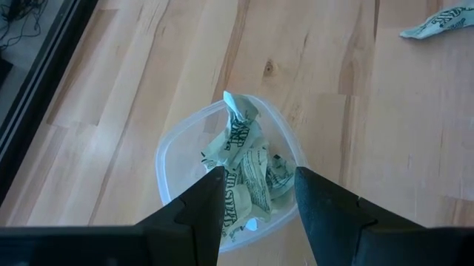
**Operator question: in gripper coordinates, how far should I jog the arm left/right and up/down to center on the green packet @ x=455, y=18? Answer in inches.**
You'd move 5.6 inches to the right and 3.0 inches up.

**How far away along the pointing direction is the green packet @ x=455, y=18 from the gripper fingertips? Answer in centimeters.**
About 9.2 centimeters, forward only.

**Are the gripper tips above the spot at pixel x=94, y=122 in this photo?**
No.

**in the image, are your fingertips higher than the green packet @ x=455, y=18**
No.

